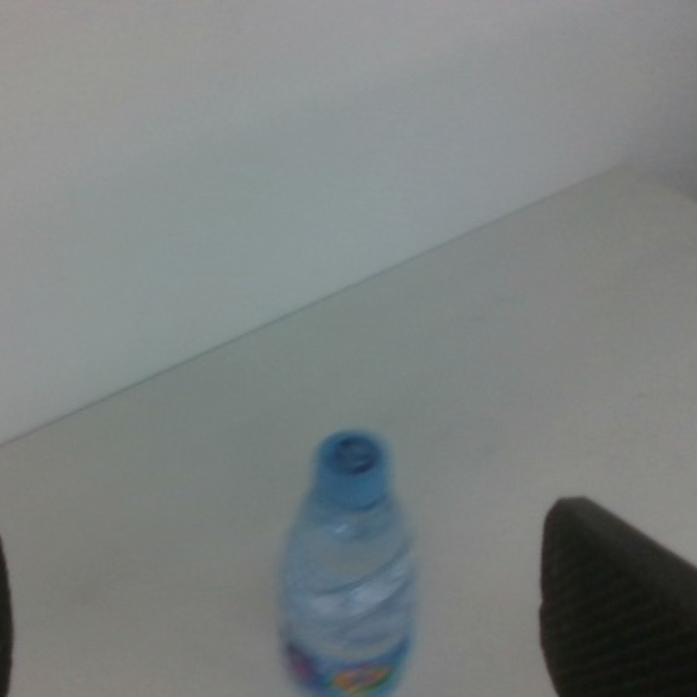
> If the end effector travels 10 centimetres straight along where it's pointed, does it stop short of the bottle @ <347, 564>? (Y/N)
Y
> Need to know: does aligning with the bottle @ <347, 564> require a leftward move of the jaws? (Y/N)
N
